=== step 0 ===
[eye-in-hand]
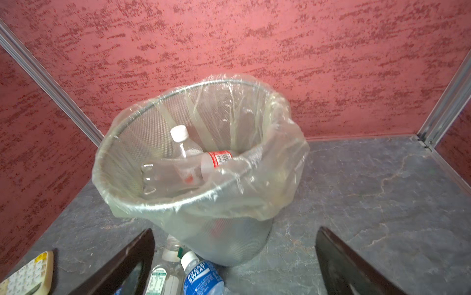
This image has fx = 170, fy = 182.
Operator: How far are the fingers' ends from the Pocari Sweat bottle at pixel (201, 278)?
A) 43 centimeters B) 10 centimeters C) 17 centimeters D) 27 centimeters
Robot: D)
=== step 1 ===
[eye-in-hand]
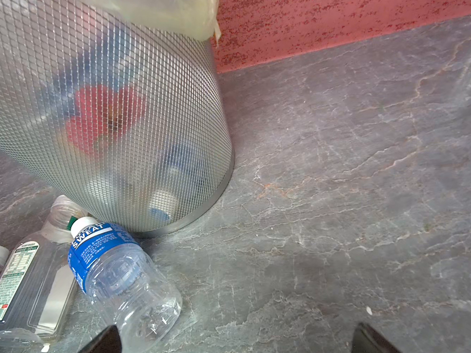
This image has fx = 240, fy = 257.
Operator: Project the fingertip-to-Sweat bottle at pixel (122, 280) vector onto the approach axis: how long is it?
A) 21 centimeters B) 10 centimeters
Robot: B)
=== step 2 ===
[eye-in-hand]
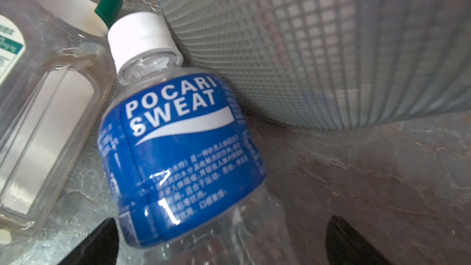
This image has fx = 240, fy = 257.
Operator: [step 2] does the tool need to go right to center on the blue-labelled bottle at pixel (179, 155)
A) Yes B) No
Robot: B)
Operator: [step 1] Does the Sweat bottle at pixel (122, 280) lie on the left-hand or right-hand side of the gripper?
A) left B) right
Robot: A)
